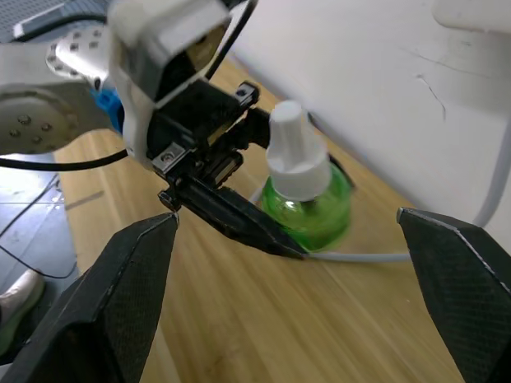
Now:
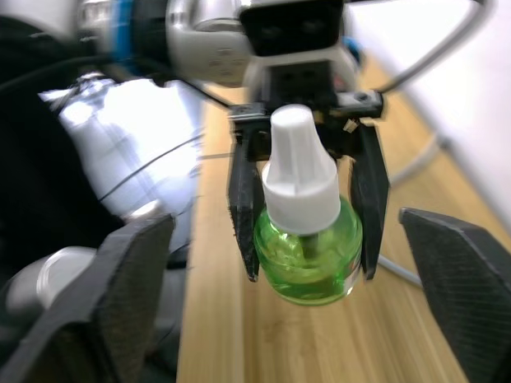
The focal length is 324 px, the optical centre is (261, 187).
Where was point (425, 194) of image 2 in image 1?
hidden
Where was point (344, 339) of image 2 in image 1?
[289, 344]
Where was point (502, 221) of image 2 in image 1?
[380, 173]
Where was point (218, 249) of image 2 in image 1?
hidden
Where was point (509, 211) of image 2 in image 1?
[383, 162]
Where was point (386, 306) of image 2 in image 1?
[315, 293]
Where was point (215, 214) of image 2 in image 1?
hidden
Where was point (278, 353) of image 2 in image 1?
out of view
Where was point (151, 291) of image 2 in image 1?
on the gripper
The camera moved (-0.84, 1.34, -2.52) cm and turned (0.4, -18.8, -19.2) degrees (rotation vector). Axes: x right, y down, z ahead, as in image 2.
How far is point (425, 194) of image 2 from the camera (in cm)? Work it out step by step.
In image 1: hidden, so can't triangulate
Depth by eye ≈ 32.5 cm
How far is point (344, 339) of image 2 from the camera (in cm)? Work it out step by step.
In image 1: (289, 344)
Lens distortion: small
Without the rotation = (289, 344) rotated by (-0.4, 18.8, 19.2) degrees = (342, 375)
Shift in y = 375 - 339 = 36 px
Pixels from centre = 375 - 187 = 188 px
Depth = (focal length * move down - pixels from centre * move ahead) / shift = (324 * 1.34 - 188 * (-2.52)) / 36 = (434.16 - (-473.76)) / 36 = 907.92 / 36 = 25.2 cm
